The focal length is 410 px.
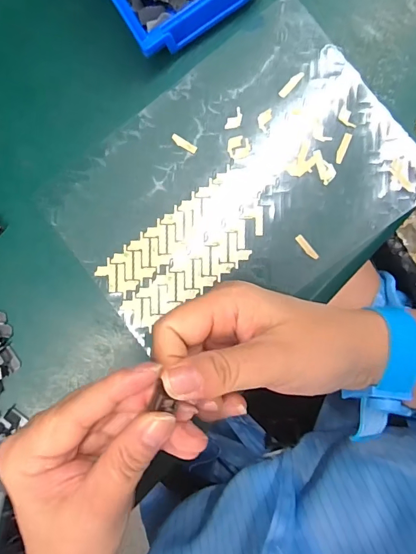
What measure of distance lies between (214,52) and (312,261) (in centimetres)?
17.4

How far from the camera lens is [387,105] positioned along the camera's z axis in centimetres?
30.2

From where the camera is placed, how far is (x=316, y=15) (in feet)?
0.983

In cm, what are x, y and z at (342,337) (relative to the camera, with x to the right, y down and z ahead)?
(6.2, 2.8, 19.4)

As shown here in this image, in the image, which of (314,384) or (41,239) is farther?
(41,239)

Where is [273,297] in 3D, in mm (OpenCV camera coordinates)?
(31, 10, 198)

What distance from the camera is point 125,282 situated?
317 mm

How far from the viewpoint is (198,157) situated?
30.8 centimetres

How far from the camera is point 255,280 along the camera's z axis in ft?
1.024

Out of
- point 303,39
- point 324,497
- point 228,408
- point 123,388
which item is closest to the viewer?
point 123,388

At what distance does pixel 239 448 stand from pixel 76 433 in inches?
8.51

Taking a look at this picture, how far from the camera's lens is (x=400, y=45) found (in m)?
0.300

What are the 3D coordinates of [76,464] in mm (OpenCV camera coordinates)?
(-62, 87, 187)

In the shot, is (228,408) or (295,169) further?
(295,169)

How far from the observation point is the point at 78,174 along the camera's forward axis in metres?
0.314

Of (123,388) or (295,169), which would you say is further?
(295,169)

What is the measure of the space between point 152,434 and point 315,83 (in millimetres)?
266

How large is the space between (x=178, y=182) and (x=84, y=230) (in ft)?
0.275

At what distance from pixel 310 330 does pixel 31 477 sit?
0.138 metres

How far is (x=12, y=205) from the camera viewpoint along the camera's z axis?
1.041ft

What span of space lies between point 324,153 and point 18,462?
0.273m

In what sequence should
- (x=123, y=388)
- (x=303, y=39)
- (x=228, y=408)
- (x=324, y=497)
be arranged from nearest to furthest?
(x=123, y=388) < (x=228, y=408) < (x=324, y=497) < (x=303, y=39)

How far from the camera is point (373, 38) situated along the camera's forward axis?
0.983ft
